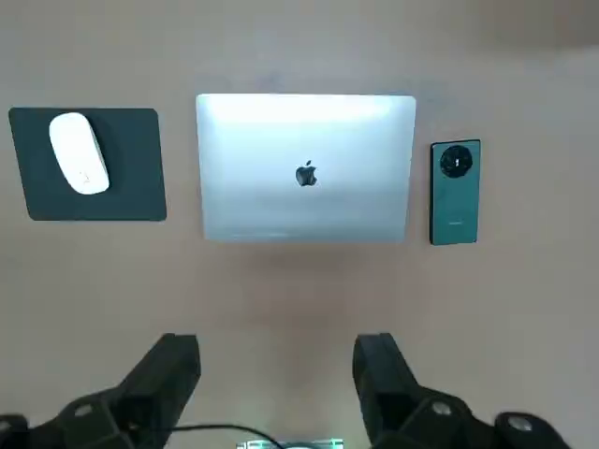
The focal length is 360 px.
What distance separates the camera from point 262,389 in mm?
638

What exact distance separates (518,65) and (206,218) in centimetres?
49.8

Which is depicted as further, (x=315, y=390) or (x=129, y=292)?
(x=315, y=390)

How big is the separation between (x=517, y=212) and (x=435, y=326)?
22.7 centimetres

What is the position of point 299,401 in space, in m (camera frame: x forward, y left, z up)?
(0.647, 0.006, -0.312)

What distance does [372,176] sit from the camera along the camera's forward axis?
20.96 inches

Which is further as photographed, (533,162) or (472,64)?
(533,162)

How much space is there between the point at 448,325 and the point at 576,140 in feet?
1.134

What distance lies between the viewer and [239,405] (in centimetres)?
64.6

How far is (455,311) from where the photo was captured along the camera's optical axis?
0.605 m

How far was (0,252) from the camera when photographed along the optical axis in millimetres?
560

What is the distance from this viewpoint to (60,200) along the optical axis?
0.540 m

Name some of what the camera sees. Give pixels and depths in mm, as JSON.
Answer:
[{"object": "mouse", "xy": [81, 155], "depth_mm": 501}, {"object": "laptop", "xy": [308, 201], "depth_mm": 540}, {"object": "phone", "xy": [457, 211], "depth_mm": 551}]

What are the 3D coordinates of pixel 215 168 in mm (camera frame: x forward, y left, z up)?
(526, 126, 87)

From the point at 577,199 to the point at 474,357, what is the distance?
1.013 feet

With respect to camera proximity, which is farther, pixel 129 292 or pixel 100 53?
pixel 129 292

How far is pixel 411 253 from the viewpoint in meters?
0.576

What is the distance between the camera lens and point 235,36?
0.486 metres
